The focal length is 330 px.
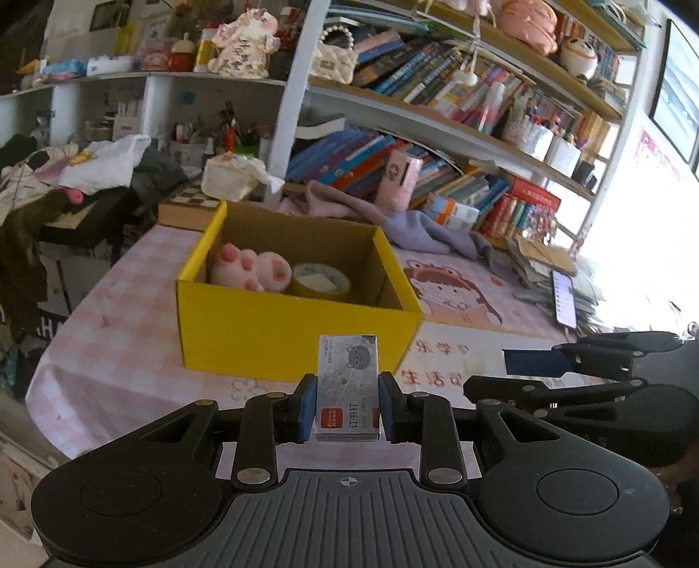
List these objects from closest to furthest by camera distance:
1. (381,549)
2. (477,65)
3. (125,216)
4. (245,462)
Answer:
1. (381,549)
2. (245,462)
3. (125,216)
4. (477,65)

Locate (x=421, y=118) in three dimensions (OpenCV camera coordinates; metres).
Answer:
(0.184, -0.480, 0.743)

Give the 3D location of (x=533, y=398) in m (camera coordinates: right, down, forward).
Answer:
(0.096, 0.051, 0.147)

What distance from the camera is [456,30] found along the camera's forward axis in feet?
1.73

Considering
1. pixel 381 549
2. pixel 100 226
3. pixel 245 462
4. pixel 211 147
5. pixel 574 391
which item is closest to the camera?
pixel 381 549

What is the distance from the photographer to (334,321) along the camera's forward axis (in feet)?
1.00

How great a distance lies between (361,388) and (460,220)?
0.82 metres

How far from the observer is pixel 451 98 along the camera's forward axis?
2.328 ft

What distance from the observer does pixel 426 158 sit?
0.80m

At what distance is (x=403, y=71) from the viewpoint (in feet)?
2.19

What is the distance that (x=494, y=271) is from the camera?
802mm

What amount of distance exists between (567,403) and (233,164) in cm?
61.4

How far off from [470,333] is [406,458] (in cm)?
28.0

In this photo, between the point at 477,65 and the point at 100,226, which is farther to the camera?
the point at 477,65

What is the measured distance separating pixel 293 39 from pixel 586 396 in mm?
854

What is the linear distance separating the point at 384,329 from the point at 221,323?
6.22 inches

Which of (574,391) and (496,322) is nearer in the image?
(574,391)

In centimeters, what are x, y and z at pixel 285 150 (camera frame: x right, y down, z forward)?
(-15.5, -35.4, 69.6)

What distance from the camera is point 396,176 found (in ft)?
2.47

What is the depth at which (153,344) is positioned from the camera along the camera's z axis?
1.083ft

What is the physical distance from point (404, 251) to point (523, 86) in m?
0.61

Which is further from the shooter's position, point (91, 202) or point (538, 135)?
point (538, 135)

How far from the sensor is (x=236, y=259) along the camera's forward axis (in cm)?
38.1
